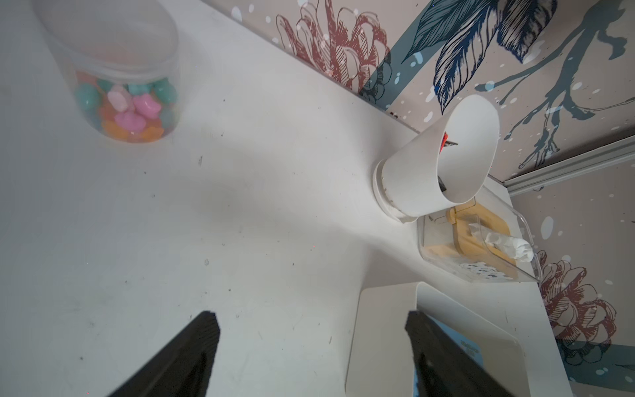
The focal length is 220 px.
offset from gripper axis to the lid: 14.7 cm left, then 11.1 cm up.
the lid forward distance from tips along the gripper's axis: 13.7 cm.
